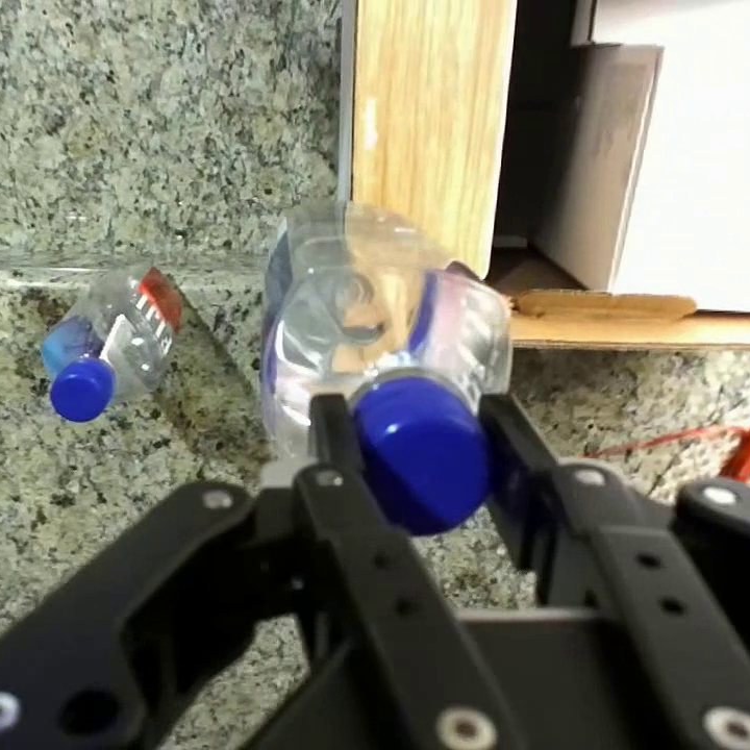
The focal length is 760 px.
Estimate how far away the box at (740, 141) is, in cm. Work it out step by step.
Actual span ≈ 14.4 cm
Edges: (732, 312), (745, 47)
Span in the image = sqrt((745 - 732)^2 + (312 - 47)^2) = 265 px
Distance = focal length * actual span / span in the image = 760 * 14.4 / 265 = 41.3 cm
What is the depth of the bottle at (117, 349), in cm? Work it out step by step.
Actual span ≈ 6.8 cm
Edges: (72, 308), (157, 385)
Span in the image = sqrt((157 - 72)^2 + (385 - 308)^2) = 115 px
Distance = focal length * actual span / span in the image = 760 * 6.8 / 115 = 44.9 cm
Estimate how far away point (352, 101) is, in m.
0.466
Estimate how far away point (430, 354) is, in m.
0.179
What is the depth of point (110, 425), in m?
0.605
